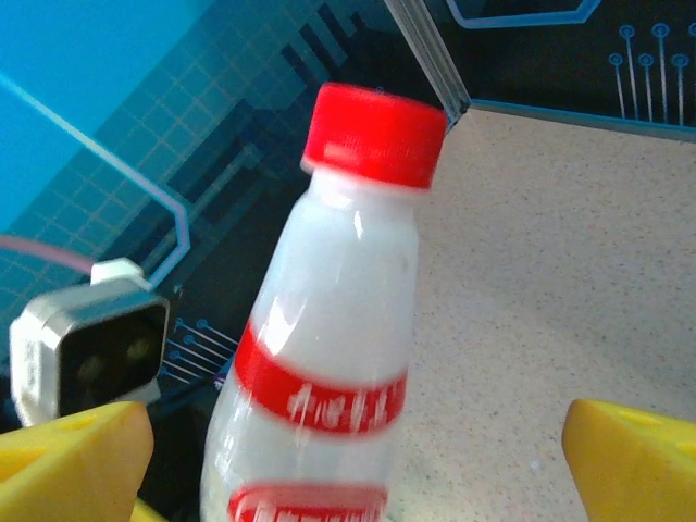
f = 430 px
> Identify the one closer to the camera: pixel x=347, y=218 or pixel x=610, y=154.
It looks like pixel x=347, y=218 is nearer.
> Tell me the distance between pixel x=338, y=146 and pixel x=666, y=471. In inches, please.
Estimated: 3 inches.
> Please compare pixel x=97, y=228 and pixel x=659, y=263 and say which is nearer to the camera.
pixel x=659, y=263
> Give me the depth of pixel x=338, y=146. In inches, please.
About 4 inches.
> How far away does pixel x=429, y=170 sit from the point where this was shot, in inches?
I'd estimate 4 inches.
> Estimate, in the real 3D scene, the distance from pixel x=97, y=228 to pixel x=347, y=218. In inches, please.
Best guess: 25 inches.
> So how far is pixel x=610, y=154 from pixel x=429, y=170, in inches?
I get 23 inches.
